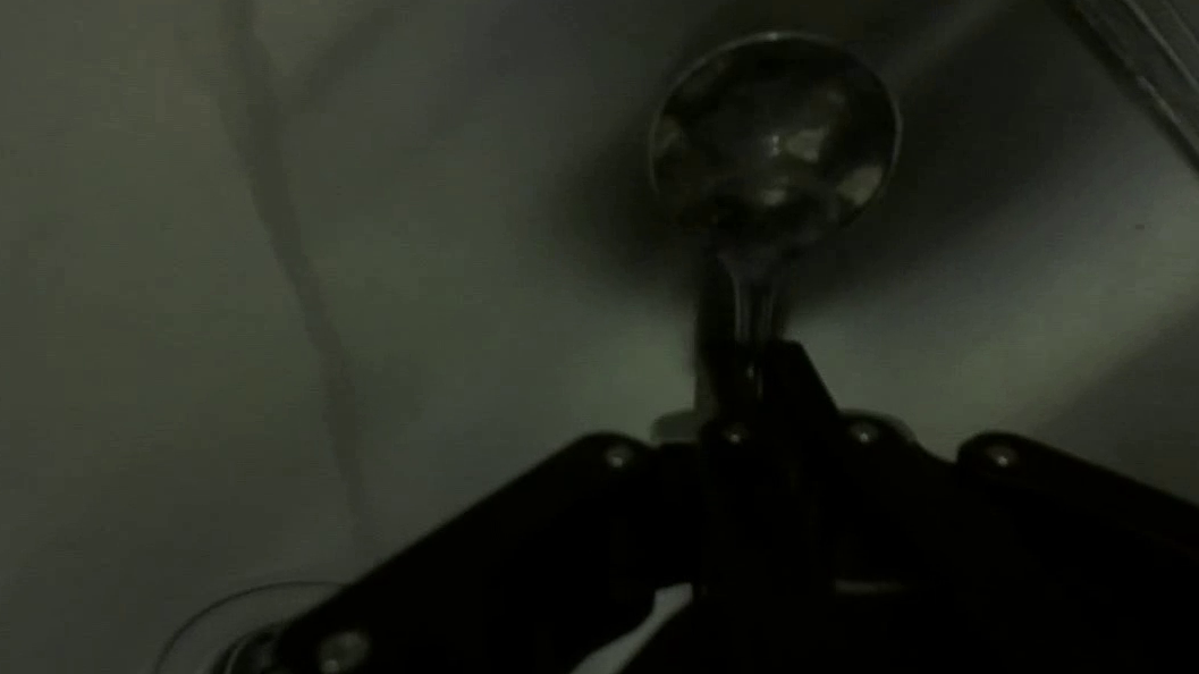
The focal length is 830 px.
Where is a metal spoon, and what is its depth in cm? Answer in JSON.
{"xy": [775, 129], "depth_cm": 15.2}
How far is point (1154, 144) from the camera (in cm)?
15.7
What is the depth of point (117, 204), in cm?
16.9
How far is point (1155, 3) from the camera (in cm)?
14.7
